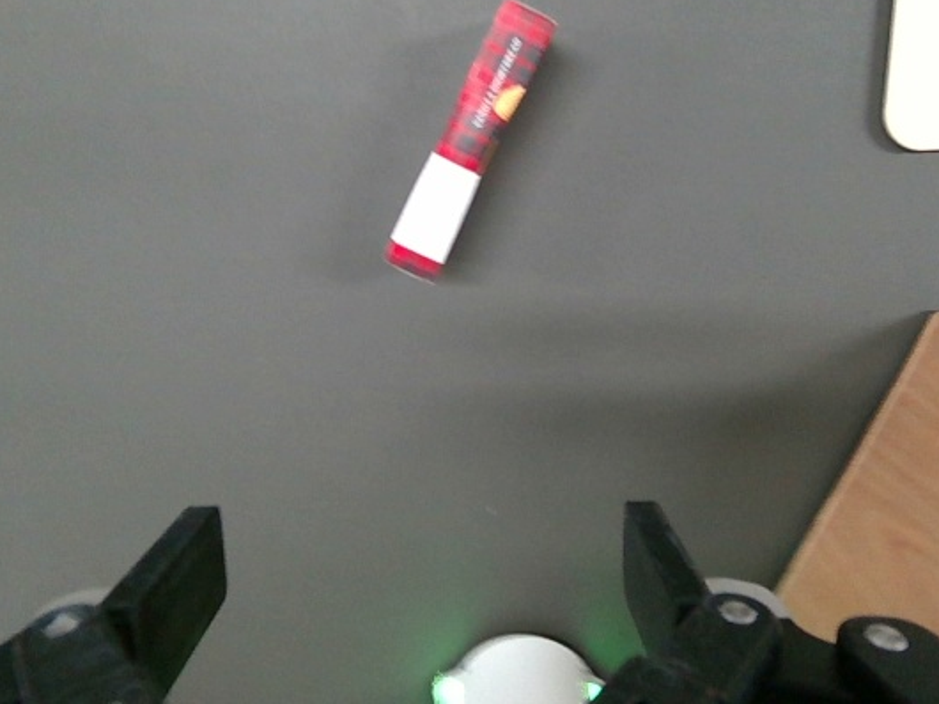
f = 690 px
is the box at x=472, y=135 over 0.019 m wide Yes
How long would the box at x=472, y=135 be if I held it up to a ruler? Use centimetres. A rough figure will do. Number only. 21
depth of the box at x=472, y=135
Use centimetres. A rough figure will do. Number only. 51
